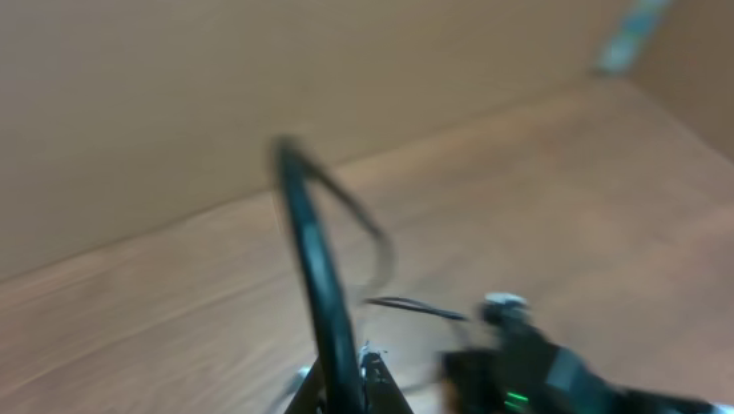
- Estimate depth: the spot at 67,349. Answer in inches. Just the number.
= 22.7
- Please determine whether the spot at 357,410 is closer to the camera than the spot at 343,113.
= yes
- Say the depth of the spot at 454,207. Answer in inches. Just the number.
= 29.8
